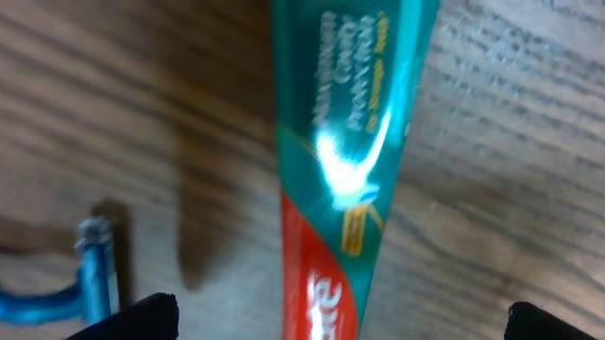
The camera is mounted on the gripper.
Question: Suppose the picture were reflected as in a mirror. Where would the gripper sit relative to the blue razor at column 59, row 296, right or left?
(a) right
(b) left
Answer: (b) left

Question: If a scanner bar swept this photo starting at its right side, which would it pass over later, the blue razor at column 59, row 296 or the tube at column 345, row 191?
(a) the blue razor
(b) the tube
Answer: (a) the blue razor

